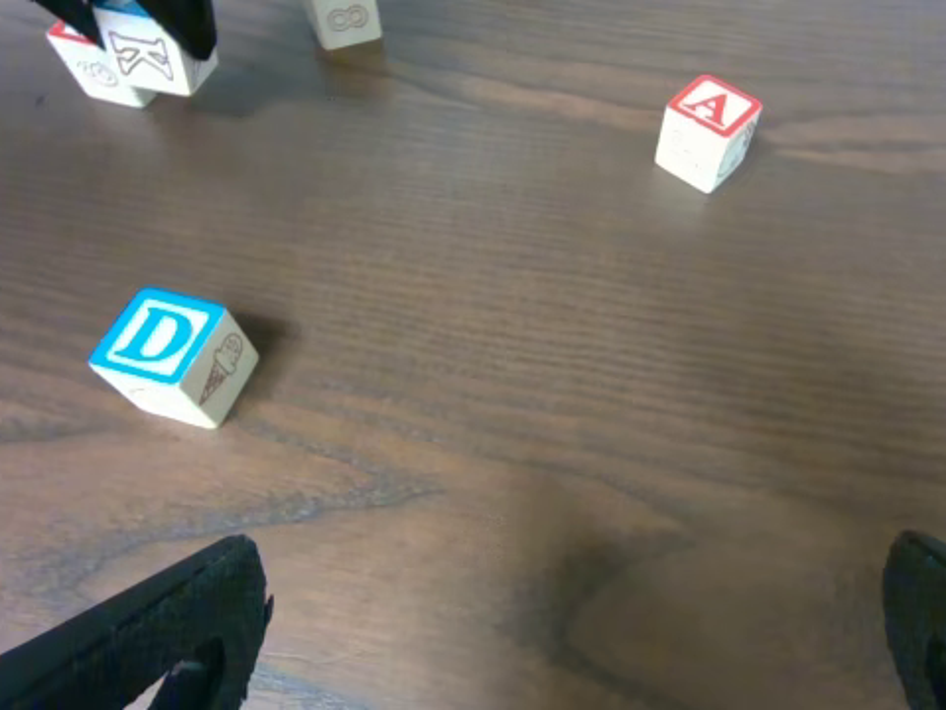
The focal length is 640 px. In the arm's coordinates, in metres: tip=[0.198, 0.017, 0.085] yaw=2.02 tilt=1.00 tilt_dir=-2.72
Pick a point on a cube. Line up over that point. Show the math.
Cube: at (172, 355)
Spot straight below the gripper: (551, 670)
Gap right in the picture ≈ -0.115 m
Gap up in the picture ≈ 0.080 m
Picture right, in the arm's axes = (cos(yaw), sin(yaw)) = (cos(2.02), sin(2.02)) = (-0.434, 0.901)
Picture up, in the arm's axes = (-sin(yaw), cos(yaw)) = (-0.901, -0.434)
Move = gap right × picture right + gap up × picture up = -0.115 × (-0.434, 0.901) + 0.080 × (-0.901, -0.434) = (-0.022, -0.138) m
Target = tip + move = (0.198, 0.017) + (-0.022, -0.138) = (0.176, -0.121) m
Length of the move = √((-0.022)² + (-0.138)²) = 0.140 m
Lined up before moving (within 0.02 m)? 0.140 ≥ 0.02, so no
